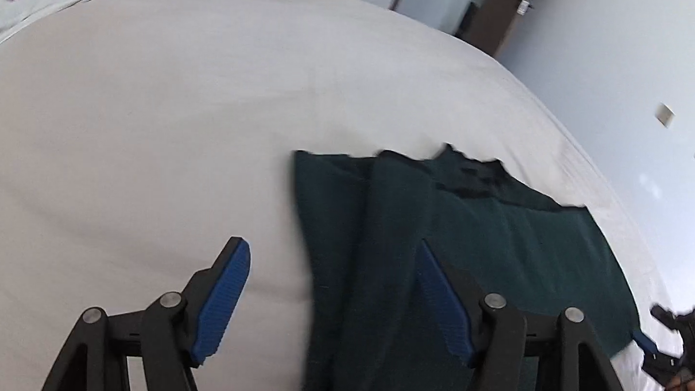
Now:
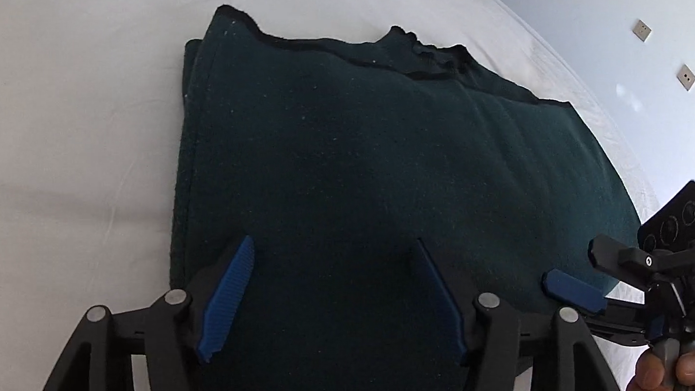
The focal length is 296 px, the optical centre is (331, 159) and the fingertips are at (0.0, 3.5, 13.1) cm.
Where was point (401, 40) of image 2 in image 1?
[451, 158]
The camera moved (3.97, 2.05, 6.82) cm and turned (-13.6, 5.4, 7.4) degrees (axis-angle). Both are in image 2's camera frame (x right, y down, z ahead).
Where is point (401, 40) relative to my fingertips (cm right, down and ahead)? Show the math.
In image 1: (451, 158)
Lens distortion: too large to triangulate
Depth by eye ≈ 29.5 cm
Right of the camera ≈ 7.6 cm
Down from the camera ≈ -12.8 cm
From the fingertips = (right, down, depth) - fingertips = (7.6, -12.8, 29.5) - (0.0, 3.5, 13.1) = (7.6, -16.3, 16.4) cm
Would closing now pinch that exact spot? no
